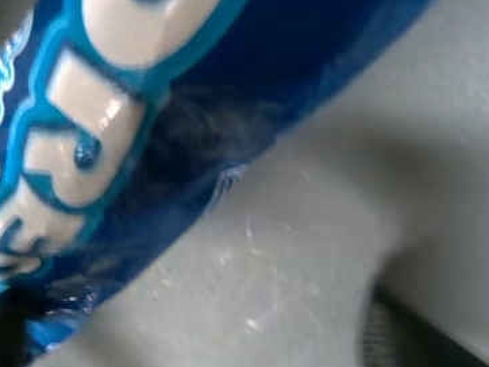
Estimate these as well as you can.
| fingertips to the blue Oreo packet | 6.4 cm. |
